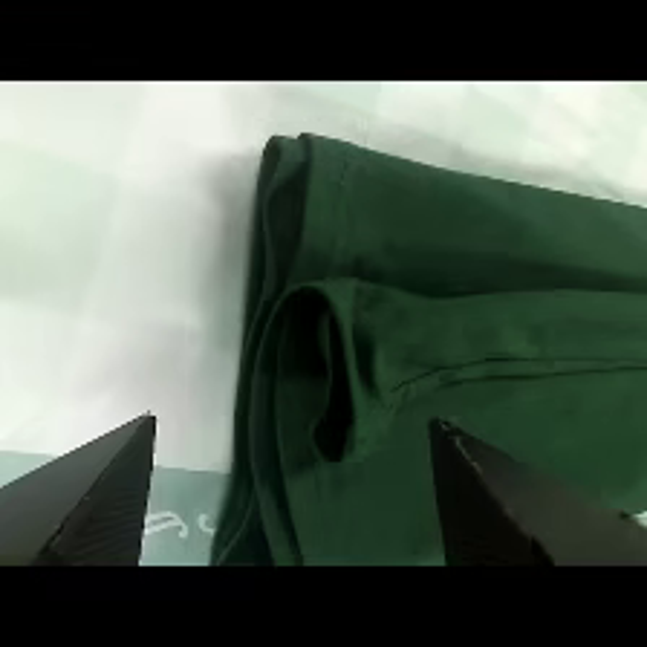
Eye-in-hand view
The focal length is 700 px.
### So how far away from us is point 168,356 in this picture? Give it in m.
0.208 m

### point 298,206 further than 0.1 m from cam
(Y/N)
Y

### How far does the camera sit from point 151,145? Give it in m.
0.194 m

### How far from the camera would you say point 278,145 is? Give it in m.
0.214 m

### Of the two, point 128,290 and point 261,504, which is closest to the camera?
point 128,290

